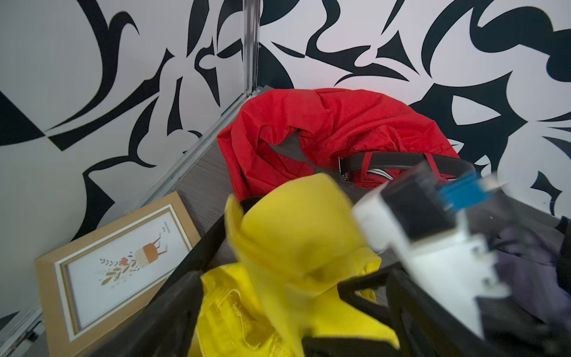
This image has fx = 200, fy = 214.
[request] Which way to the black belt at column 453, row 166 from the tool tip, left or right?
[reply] Looks like right.
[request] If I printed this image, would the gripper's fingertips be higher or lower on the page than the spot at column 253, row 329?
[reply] In the image, the gripper's fingertips appear higher than the spot at column 253, row 329.
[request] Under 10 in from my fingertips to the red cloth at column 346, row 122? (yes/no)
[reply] No.
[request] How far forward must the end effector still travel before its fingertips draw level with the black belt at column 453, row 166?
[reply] Still 28.6 cm.
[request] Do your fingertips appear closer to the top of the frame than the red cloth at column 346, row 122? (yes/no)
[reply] No.
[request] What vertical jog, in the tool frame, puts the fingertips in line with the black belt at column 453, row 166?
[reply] Shift 7.8 cm down.
